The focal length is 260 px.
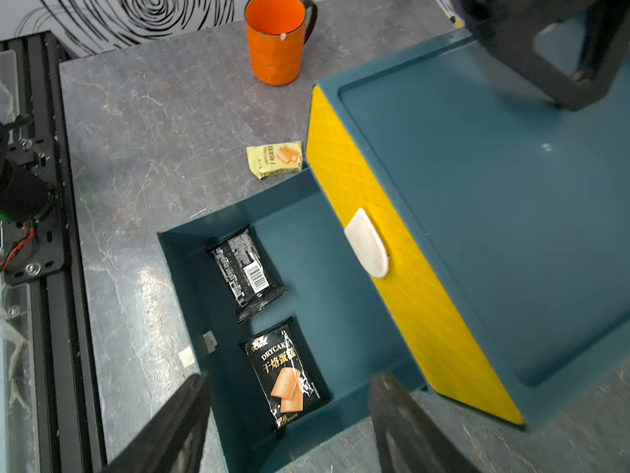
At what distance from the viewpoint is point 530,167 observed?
15.7 cm

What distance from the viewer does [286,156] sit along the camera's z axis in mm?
382

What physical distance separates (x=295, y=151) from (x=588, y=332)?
1.108 ft

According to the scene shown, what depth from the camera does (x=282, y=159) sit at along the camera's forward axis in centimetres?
37.9

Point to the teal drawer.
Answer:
(328, 263)

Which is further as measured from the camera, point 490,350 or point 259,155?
point 259,155

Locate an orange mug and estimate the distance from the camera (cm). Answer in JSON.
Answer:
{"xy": [275, 40], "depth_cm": 36.2}

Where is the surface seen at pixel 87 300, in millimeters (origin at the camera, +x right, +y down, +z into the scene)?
(-284, 75, 303)

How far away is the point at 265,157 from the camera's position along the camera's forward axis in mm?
374

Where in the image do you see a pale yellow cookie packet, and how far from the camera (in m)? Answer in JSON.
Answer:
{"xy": [275, 158], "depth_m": 0.377}

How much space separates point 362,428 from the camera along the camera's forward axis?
30.5cm

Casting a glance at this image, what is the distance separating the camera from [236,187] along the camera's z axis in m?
0.37

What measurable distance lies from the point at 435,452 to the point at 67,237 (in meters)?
0.44

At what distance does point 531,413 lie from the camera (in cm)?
11.5

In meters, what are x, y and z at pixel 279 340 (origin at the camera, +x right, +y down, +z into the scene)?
(-0.033, 0.088, 0.238)

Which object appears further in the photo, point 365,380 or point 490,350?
point 365,380

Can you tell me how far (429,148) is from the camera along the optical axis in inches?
6.02

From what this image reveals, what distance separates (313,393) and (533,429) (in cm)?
15.4

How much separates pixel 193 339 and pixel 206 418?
11.5 centimetres
